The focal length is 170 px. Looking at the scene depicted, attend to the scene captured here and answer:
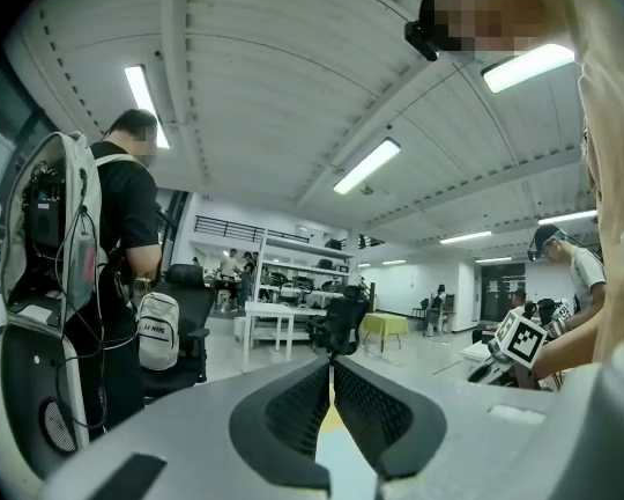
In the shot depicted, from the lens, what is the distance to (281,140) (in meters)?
2.322

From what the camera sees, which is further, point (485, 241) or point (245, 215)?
point (245, 215)

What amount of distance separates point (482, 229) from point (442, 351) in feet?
10.806

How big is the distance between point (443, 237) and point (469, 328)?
3705 millimetres

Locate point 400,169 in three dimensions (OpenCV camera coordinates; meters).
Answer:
(1.360, -1.310, 2.450)

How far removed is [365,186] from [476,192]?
6.302ft

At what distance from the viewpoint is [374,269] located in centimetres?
639.3

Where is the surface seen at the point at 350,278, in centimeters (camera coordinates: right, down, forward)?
(93.5, 68.7, 411.8)

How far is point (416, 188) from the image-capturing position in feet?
9.130

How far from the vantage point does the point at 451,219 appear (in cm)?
340.6

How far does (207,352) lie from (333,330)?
1926 mm

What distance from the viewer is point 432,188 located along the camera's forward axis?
104.37 inches

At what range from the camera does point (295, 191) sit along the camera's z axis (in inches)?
144.10

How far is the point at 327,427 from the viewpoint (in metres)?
0.317

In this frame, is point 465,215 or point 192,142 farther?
point 465,215

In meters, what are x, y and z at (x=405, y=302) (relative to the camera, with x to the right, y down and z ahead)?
(3.287, 1.852, 5.466)

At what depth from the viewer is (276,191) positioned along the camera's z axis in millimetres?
3733

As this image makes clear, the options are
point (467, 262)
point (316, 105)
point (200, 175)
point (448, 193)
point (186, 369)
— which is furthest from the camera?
point (467, 262)

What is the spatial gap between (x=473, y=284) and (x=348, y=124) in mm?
6760

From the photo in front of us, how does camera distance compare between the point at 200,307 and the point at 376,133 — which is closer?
the point at 200,307

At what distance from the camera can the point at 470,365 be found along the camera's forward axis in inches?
24.28

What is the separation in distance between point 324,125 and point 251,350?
344.2cm

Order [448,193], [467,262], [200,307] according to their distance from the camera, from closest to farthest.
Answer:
1. [200,307]
2. [448,193]
3. [467,262]
